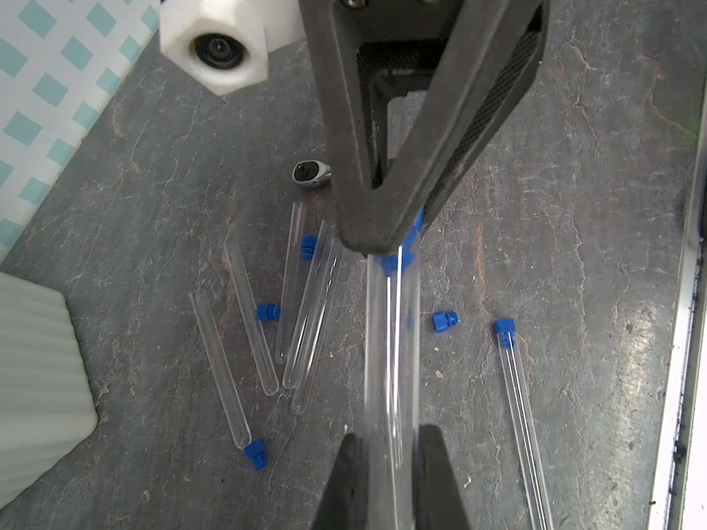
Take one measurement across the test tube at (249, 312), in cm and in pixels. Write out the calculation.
Real span ≈ 15.8 cm
Edges: (229, 241), (273, 394)
Apparent span = √((273 - 229)² + (394 - 241)²) = 159 px
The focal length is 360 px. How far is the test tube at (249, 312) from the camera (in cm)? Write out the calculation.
Depth = focal length · real span / apparent span = 360 · 15.8 / 159 = 35.8 cm
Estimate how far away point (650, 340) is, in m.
0.280
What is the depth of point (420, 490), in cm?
7.5
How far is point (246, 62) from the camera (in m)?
0.140
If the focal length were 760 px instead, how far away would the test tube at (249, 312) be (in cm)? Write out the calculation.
Depth = focal length · real span / apparent span = 760 · 15.8 / 159 = 75.5 cm
